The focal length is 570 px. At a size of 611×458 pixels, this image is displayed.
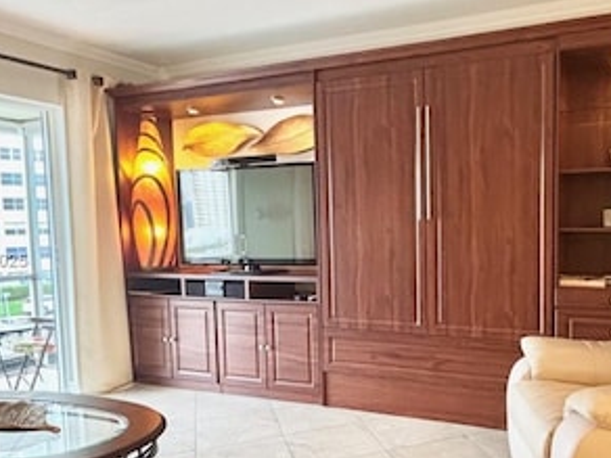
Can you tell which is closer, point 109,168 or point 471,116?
point 471,116

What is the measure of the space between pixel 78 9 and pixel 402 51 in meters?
1.81

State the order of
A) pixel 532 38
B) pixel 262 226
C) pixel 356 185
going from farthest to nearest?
pixel 262 226, pixel 356 185, pixel 532 38

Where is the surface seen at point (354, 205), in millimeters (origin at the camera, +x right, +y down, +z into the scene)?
(323, -130, 3419)

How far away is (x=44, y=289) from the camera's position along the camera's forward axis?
424cm

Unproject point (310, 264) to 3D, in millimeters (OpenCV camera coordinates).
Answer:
(76, 250, 3958)

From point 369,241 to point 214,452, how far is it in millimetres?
1391

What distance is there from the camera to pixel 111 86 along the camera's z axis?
4367 millimetres

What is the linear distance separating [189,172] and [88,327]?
1.25m

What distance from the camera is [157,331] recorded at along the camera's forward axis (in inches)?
171

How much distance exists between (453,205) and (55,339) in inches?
111

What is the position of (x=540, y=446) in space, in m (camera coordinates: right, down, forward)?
(0.79, 0.73, 1.75)

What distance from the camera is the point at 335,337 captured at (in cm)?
352

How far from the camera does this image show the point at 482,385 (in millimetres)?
2976

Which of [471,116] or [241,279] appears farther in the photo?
[241,279]

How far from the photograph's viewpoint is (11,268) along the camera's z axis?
4.15 meters

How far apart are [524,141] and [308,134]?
1637 millimetres

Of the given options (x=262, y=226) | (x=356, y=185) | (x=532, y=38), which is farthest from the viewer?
(x=262, y=226)

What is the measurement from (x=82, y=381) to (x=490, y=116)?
3.13 meters

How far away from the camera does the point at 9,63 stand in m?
3.91

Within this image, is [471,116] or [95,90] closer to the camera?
[471,116]

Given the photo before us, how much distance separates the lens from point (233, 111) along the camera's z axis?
4410mm

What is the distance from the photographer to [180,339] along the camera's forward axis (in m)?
4.22
